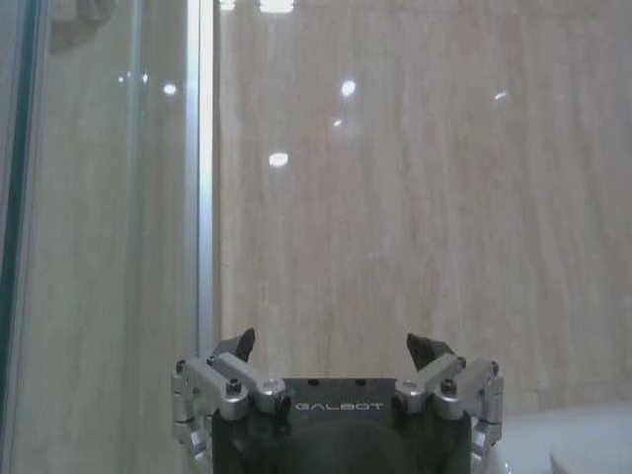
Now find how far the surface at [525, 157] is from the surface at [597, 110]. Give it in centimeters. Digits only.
21.3
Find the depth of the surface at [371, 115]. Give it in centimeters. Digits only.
67.4
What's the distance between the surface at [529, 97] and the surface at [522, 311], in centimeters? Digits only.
37.0
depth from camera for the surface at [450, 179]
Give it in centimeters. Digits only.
68.5
